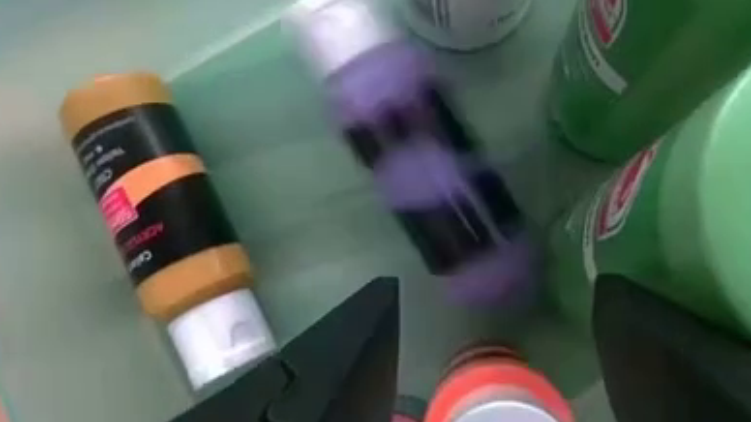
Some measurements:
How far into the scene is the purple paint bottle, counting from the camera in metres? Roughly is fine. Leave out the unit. 0.18
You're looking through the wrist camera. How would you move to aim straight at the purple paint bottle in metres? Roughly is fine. left by 0.02 / up by 0.01
